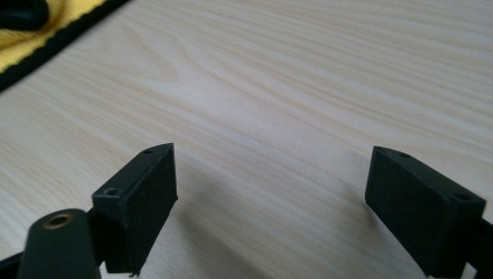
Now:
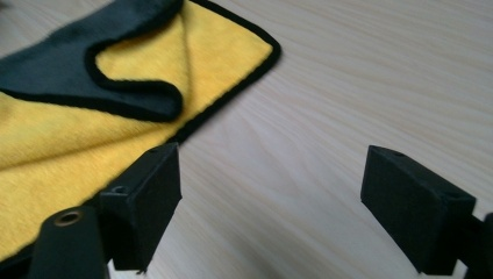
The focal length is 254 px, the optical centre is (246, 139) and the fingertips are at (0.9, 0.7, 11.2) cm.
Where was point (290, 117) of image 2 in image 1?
[174, 18]
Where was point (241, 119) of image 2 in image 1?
[122, 25]
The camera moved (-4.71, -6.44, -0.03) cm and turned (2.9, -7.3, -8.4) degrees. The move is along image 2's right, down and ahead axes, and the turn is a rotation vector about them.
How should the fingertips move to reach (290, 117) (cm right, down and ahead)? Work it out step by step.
In image 1: (174, 18)
Lens distortion: small
With the camera's turn undone = (174, 18) rotated by (-2.9, 7.3, 8.4) degrees = (226, 29)
Shift in y = 29 - 117 = -88 px
Pixels from centre = 29 - 139 = -110 px
Depth = (focal length · move down - pixels from centre · move ahead) / shift = (254 · (-6.44) - (-110) · (-0.03)) / (-88) = (-1635.76 - 3.3) / (-88) = -1639.06 / (-88) = 18.6 cm
Right of the camera = (x - centre x) · depth / focal length = (290 - 246) · 18.6 / 254 = 3.2 cm
Down from the camera = (y - centre y) · depth / focal length = (117 - 139) · 18.6 / 254 = -1.6 cm
From the fingertips = (right, down, depth) - fingertips = (3.2, -1.6, 18.6) - (0.9, 0.7, 11.2) = (2.3, -2.3, 7.4) cm
Between the fingers? no
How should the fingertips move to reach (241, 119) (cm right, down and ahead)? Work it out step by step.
In image 1: (122, 25)
Lens distortion: small
With the camera's turn undone = (122, 25) rotated by (-2.9, 7.3, 8.4) degrees = (177, 32)
Shift in y = 32 - 119 = -87 px
Pixels from centre = 32 - 139 = -107 px
Depth = (focal length · move down - pixels from centre · move ahead) / shift = (254 · (-6.44) - (-107) · (-0.03)) / (-87) = (-1635.76 - 3.21) / (-87) = -1638.97 / (-87) = 18.8 cm
Right of the camera = (x - centre x) · depth / focal length = (241 - 246) · 18.8 / 254 = -0.4 cm
Down from the camera = (y - centre y) · depth / focal length = (119 - 139) · 18.8 / 254 = -1.5 cm
From the fingertips = (right, down, depth) - fingertips = (-0.4, -1.5, 18.8) - (0.9, 0.7, 11.2) = (-1.3, -2.2, 7.6) cm
Between the fingers? no
